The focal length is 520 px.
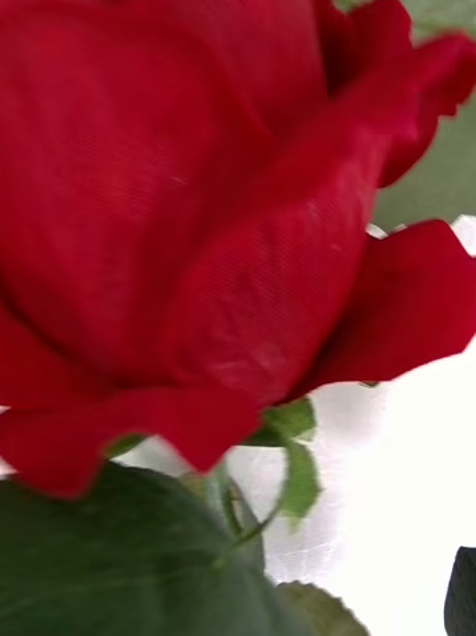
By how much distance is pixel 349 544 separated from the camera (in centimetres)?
13.2

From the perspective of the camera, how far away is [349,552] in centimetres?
13.3

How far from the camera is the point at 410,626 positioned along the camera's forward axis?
0.456 ft

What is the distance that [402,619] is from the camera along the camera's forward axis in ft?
0.454

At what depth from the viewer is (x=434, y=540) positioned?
0.444 ft

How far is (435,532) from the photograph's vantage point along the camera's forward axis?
0.135m

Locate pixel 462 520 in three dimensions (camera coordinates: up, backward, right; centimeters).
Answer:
(-5.2, -13.6, 5.7)

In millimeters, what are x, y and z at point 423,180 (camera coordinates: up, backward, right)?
(30, -115, 40)

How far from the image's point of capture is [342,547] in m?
0.132

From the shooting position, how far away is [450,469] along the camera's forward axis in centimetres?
13.2

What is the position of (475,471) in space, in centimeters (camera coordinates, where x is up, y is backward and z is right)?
(-3.8, -13.3, 5.9)

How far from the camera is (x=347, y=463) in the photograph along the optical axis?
0.128m
